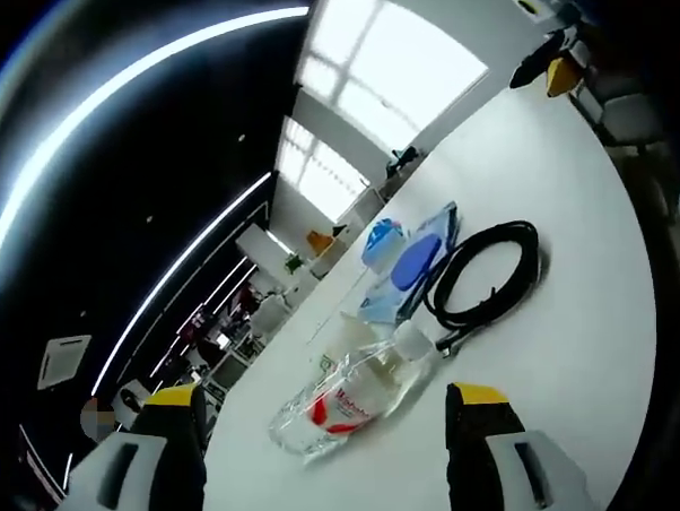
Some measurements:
The distance from the camera to the spot at (438, 95) is 1.80 m.
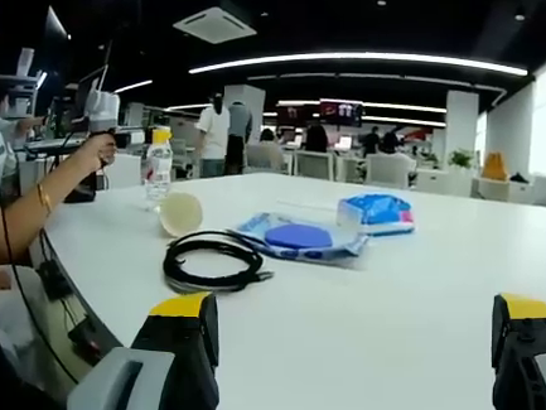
The distance from the camera to the spot at (368, 222) is 0.50 m.
